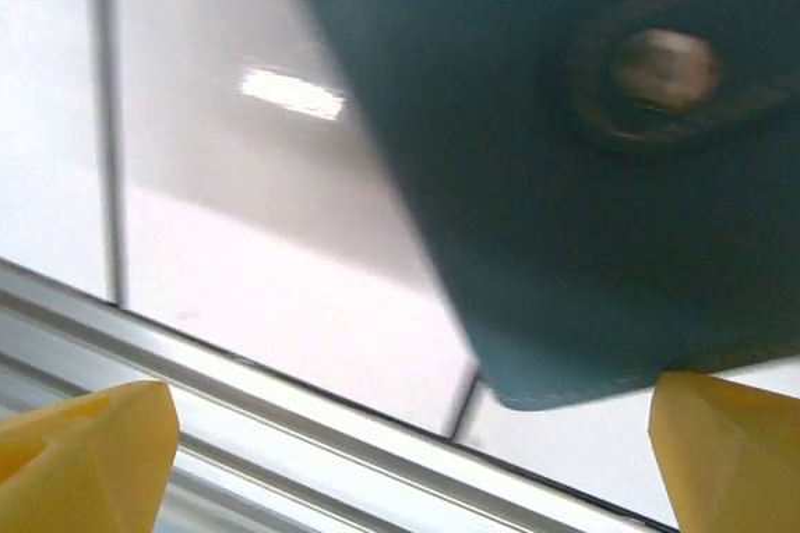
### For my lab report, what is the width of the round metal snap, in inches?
0.6 inches

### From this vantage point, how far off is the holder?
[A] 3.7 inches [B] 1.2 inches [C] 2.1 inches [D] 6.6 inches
[A] 3.7 inches

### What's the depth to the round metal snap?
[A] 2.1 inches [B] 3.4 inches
[B] 3.4 inches

